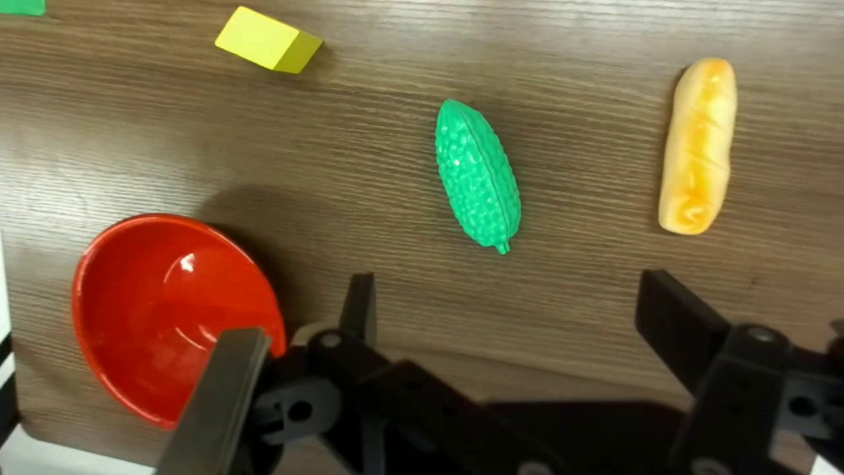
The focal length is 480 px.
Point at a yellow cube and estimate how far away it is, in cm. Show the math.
Location: (268, 40)
Edges: (226, 24), (309, 60)
Size in the image = √((309 − 226)² + (60 − 24)²) = 90 px
Actual size ≈ 5.5 cm
Distance = focal length × actual size ÷ size in the image = 480 × 5.5 ÷ 90 = 29.3 cm
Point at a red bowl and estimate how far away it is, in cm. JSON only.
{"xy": [175, 317], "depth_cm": 37.4}
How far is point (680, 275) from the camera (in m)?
0.313
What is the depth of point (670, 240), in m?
0.309
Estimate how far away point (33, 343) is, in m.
0.423
